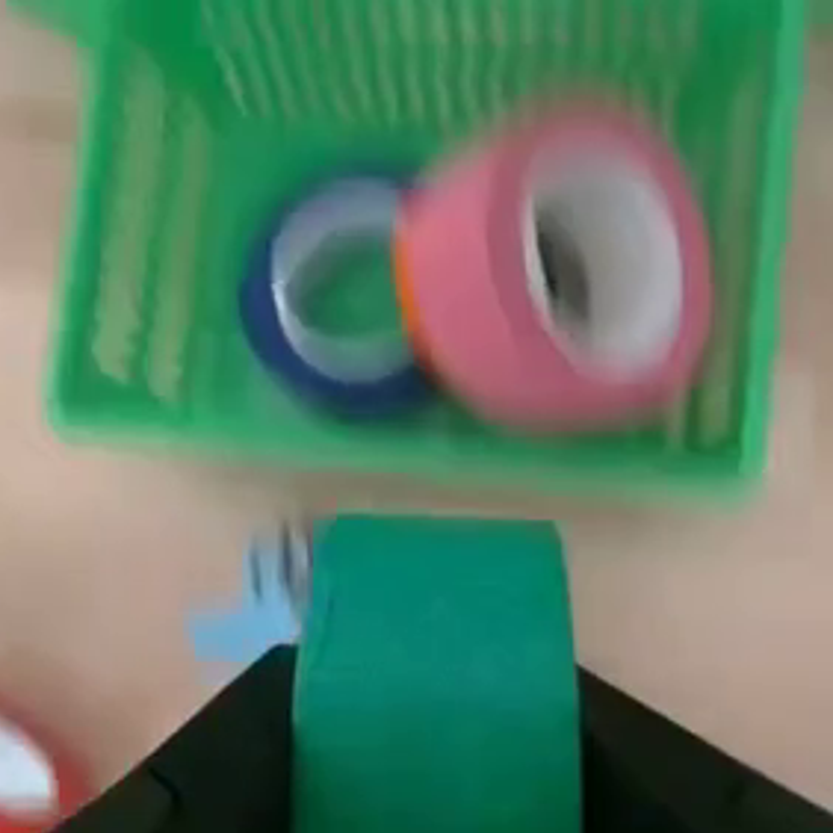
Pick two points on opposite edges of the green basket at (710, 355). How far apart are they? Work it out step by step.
Real size ≈ 15.4 cm
Edge pixels: (63, 251), (781, 251)
Size in pixels = 781 - 63 = 718 px
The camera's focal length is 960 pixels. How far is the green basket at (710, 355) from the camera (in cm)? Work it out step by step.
Distance from the camera = focal length × real size / size in pixels = 960 × 15.4 / 718 = 20.6 cm
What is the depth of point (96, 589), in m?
0.27
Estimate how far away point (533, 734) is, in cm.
8.2
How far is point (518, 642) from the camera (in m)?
0.09
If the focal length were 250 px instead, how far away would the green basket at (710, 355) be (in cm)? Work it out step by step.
Distance from the camera = focal length × real size / size in pixels = 250 × 15.4 / 718 = 5.4 cm
